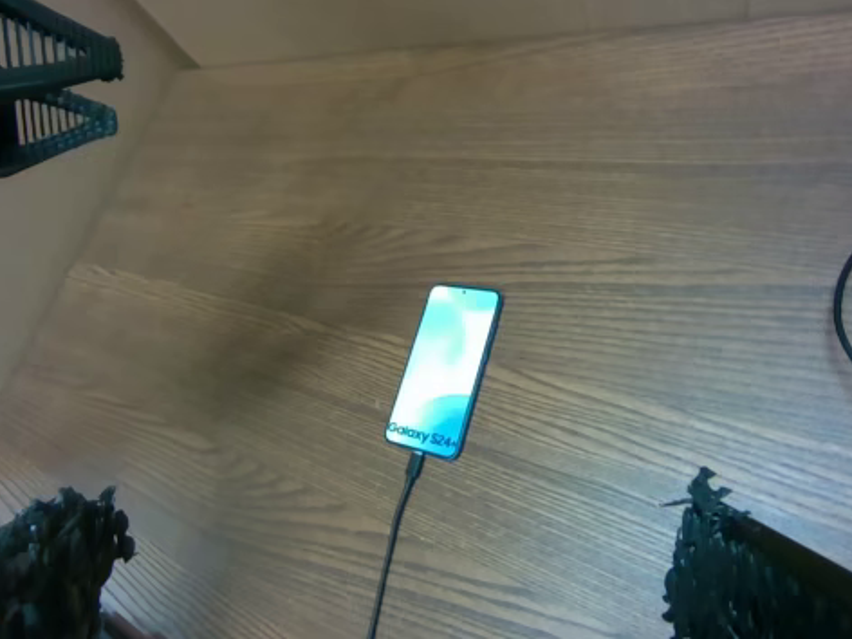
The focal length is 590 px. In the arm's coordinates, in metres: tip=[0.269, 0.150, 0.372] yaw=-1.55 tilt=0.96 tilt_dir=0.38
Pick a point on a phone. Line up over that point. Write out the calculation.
Phone: at (430, 416)
Spot straight below the gripper: (644, 577)
Error right in the image ≈ -0.160 m
Error up in the image ≈ 0.133 m
Image right, in the arm's axes = (cos(yaw), sin(yaw)) = (cos(-1.55), sin(-1.55)) = (0.021, -1.000)
Image up, in the arm's axes = (-sin(yaw), cos(yaw)) = (1.000, 0.021)
Move = error right × image right + error up × image up = -0.160 × (0.021, -1.000) + 0.133 × (1.000, 0.021) = (0.130, 0.163) m
New position = tip + move = (0.269, 0.150) + (0.130, 0.163) = (0.399, 0.313) m
Length of the move = √(0.130² + 0.163²) = 0.208 m
Lined up to begin with (within 0.02 m)? 0.208 ≥ 0.02, so no
